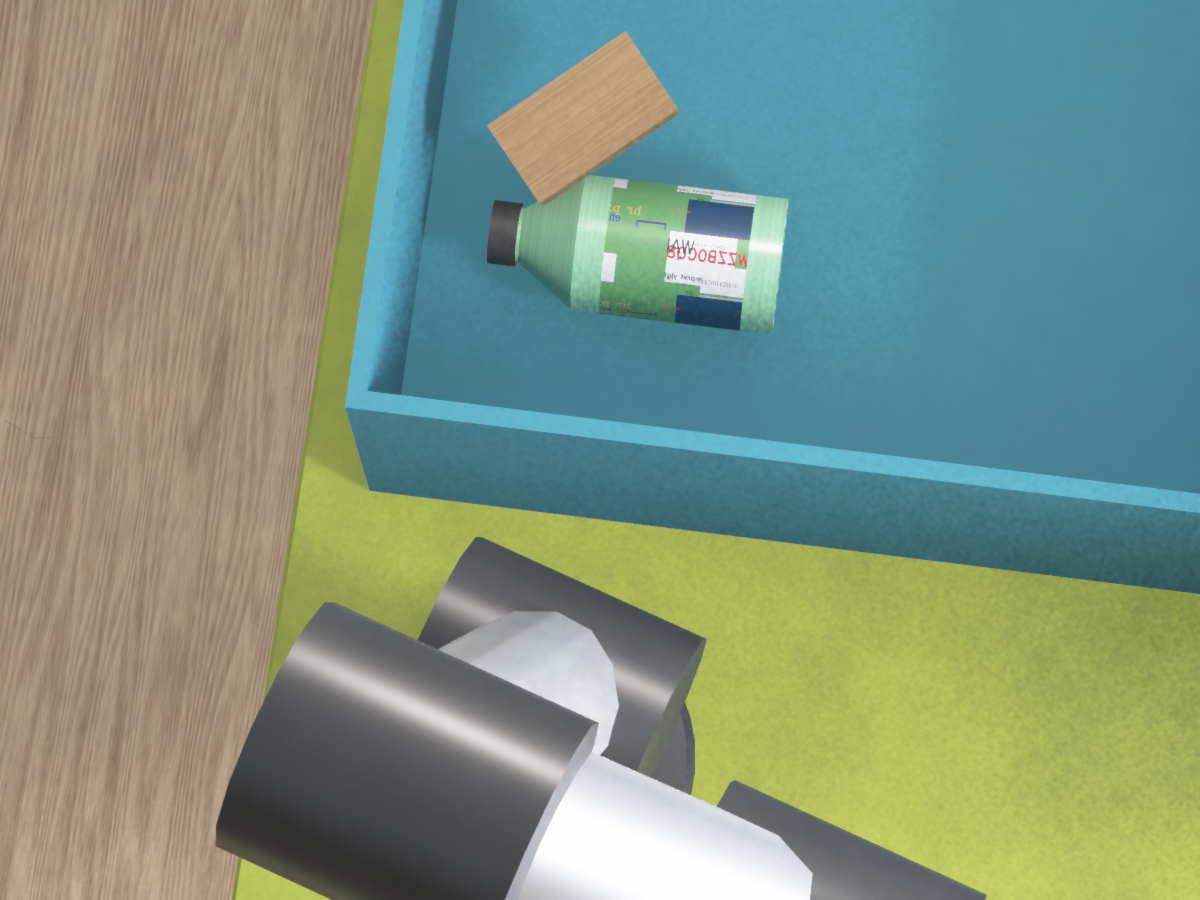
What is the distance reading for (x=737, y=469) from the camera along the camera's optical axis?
2.117 meters

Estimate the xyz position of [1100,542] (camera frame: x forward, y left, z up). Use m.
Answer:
(2.165, -0.226, -0.042)

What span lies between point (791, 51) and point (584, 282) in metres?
0.170

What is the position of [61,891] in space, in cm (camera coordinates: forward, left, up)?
(288.5, 32.3, -26.5)

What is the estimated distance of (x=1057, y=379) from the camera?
2267mm

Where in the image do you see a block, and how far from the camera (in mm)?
(583,119), 2177 mm

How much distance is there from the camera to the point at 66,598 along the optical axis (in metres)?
2.925

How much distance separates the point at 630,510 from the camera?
2230 mm

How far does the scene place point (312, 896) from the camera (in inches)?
87.45

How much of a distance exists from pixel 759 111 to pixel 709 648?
0.859 feet

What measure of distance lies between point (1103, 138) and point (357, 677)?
723mm

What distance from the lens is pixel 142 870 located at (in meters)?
2.887

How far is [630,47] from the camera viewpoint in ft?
7.137

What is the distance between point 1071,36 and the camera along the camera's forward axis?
2.305 m

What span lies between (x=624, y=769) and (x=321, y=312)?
123.5 cm

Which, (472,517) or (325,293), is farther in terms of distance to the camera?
(325,293)

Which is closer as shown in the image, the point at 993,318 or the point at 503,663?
the point at 503,663

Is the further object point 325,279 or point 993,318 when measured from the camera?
point 325,279
